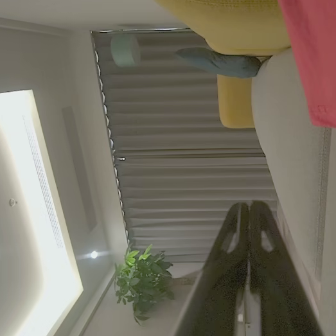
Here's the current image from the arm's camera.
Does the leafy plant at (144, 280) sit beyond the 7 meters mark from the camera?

no

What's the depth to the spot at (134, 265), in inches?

About 150.9 inches.

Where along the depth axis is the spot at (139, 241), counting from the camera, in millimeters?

About 4603 millimeters.

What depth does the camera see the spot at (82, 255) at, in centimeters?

Around 414.0 centimeters.

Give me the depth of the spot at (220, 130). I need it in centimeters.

Around 387.8 centimeters.

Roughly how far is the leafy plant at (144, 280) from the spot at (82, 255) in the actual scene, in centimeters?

About 89.7 centimeters.

